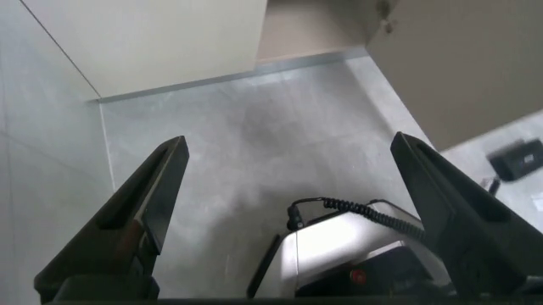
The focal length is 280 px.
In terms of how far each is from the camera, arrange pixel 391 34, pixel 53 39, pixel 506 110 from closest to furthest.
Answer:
pixel 53 39
pixel 506 110
pixel 391 34

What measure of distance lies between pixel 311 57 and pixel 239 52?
26.1 cm

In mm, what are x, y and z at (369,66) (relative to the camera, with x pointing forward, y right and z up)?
(992, 357, 324)

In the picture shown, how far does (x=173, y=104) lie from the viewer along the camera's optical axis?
0.802 meters

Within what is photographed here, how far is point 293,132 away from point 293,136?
0.014m

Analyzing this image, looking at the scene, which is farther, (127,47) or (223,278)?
(223,278)

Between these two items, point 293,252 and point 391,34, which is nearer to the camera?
point 293,252

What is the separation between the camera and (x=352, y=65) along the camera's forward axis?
977mm

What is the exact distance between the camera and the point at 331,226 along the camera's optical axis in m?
0.539

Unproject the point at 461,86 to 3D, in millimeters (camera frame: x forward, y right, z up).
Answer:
(647, 454, 165)

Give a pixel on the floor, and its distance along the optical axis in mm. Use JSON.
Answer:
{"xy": [288, 145], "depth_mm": 849}

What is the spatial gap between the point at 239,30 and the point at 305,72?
37.3cm

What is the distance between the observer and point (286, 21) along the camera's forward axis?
2.660ft

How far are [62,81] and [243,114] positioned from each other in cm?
44.4

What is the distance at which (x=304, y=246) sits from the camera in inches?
20.70

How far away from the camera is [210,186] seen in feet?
2.535

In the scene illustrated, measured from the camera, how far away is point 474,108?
64.0cm

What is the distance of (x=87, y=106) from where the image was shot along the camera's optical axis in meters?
0.674
